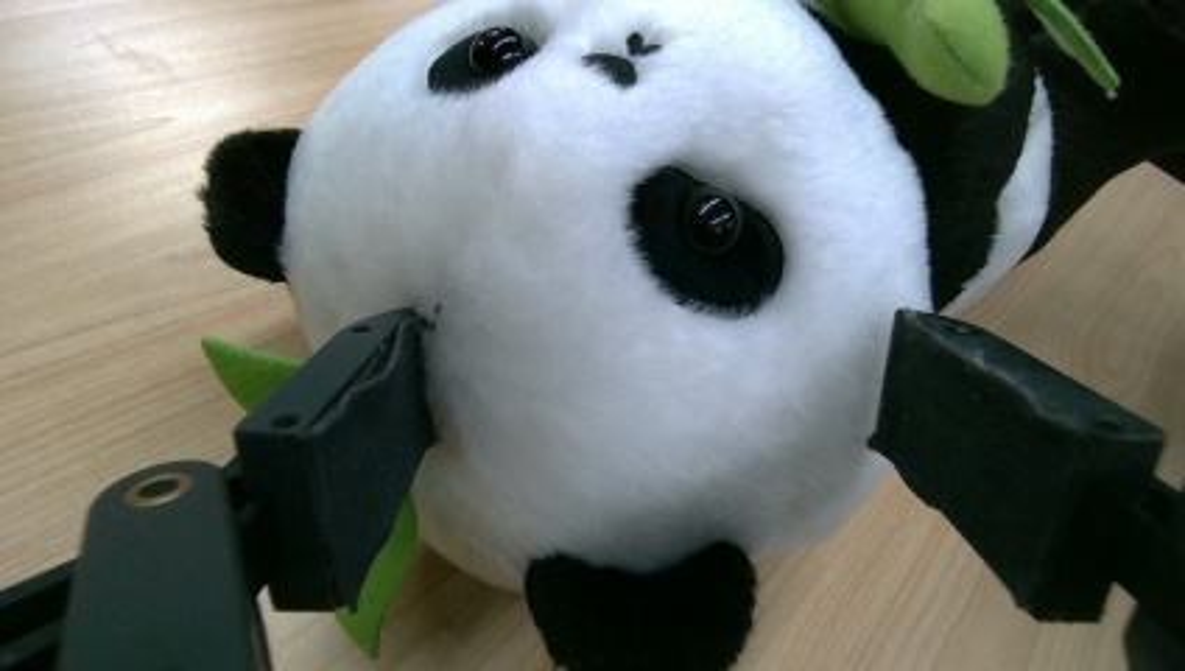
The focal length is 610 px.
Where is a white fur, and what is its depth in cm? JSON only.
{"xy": [655, 426], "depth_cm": 9.8}
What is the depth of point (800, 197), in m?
0.100
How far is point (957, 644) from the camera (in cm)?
16.3
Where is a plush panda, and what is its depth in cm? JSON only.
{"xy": [660, 185], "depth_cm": 9.8}
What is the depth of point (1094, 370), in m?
0.254
